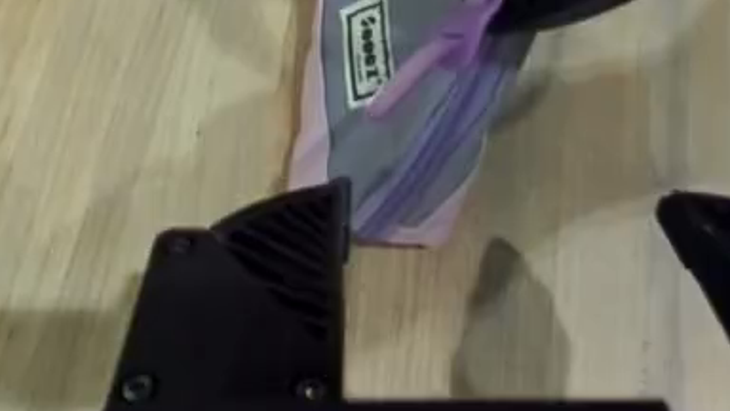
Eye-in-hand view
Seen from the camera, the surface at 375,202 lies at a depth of 9.5 inches.
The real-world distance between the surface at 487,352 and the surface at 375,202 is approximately 3.7 inches.
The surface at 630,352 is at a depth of 12.3 inches.
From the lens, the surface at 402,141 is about 9.0 inches away.
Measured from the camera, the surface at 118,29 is 11.0 inches away.
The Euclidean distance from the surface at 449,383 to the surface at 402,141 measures 4.3 inches.
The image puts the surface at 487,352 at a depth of 11.5 inches.
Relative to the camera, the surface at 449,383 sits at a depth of 11.2 inches.
